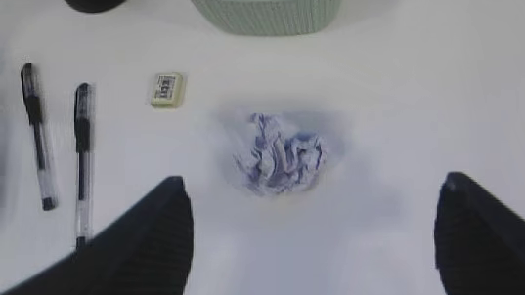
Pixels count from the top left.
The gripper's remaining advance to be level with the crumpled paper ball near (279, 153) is 21.1 centimetres.
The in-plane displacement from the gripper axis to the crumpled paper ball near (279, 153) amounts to 2.0 centimetres left and 12.3 centimetres down.
